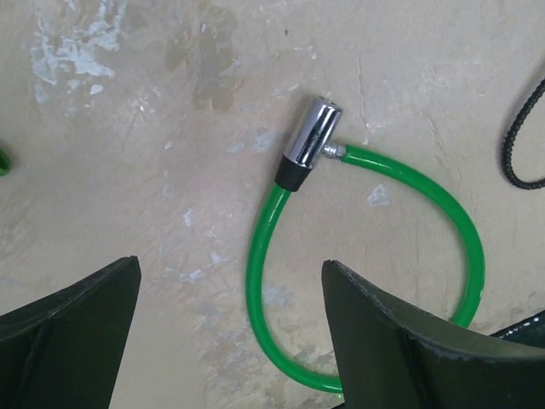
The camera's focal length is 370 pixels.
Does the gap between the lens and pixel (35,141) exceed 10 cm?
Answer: yes
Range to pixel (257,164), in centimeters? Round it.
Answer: 24 cm
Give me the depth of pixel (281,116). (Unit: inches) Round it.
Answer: 9 in
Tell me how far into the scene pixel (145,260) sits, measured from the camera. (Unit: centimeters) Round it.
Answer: 26 cm
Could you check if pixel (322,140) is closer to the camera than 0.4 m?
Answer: yes
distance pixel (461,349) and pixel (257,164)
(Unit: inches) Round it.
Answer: 7 in
